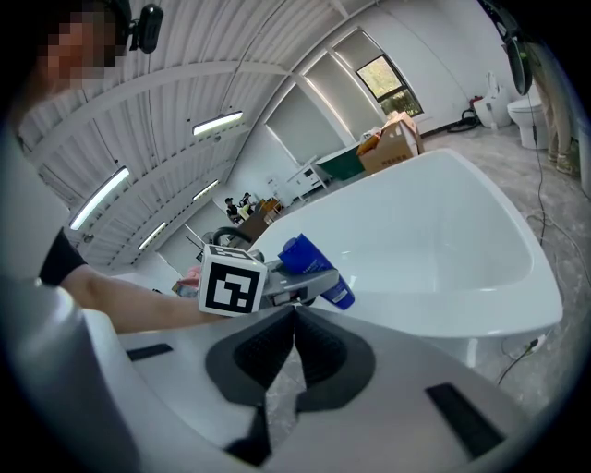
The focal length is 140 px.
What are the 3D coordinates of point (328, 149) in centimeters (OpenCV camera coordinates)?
(81.5, -234.3, 329.8)

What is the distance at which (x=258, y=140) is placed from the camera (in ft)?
12.42

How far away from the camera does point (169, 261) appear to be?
417.6 cm

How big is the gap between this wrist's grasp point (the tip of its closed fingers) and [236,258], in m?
0.08

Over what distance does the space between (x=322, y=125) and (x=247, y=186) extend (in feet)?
12.06

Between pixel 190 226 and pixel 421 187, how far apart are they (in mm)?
6338

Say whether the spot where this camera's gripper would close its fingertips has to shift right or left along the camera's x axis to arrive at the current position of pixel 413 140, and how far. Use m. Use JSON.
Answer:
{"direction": "right", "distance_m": 1.374}

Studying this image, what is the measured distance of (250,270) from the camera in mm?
140

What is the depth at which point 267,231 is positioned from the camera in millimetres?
1379

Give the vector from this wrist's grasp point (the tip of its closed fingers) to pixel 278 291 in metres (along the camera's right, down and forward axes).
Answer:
(-0.017, 0.015, 0.060)

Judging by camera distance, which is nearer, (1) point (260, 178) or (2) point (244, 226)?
(2) point (244, 226)

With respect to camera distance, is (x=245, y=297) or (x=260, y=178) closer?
(x=245, y=297)

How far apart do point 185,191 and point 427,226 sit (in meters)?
5.58

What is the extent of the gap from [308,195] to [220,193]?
3663 mm

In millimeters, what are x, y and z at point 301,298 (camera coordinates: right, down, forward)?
(5, 84, 181)

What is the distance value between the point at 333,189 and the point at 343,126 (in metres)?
1.61

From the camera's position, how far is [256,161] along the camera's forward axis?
4337mm

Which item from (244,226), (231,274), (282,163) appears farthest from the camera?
(282,163)

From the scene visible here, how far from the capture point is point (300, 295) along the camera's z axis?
18.1 centimetres

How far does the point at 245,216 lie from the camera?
8.301 feet

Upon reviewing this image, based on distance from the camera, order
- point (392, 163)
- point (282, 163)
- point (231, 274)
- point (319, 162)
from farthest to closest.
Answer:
point (282, 163)
point (319, 162)
point (392, 163)
point (231, 274)

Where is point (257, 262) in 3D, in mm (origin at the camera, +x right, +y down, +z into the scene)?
(-46, 29, 152)

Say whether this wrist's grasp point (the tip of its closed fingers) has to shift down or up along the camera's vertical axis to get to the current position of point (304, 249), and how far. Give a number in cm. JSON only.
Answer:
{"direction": "up", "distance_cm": 3.4}

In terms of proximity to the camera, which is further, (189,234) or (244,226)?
(189,234)

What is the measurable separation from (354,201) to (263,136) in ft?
14.14

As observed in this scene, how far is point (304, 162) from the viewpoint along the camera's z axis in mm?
3885

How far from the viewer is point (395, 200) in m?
0.50
